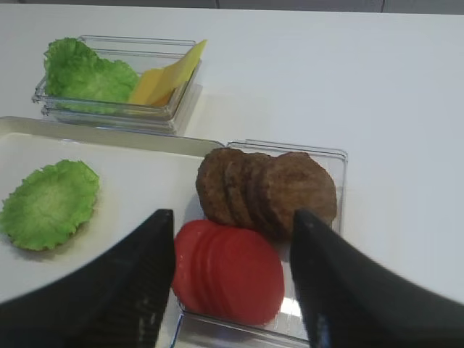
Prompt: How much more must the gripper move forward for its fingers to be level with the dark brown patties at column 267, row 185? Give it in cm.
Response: 20.1

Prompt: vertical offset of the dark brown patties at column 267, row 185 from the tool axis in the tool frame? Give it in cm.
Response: 7.7 down

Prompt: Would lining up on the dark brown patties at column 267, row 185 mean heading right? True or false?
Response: true

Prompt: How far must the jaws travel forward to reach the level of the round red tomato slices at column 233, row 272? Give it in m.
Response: 0.146

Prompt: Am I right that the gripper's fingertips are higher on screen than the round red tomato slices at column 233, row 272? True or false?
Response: true

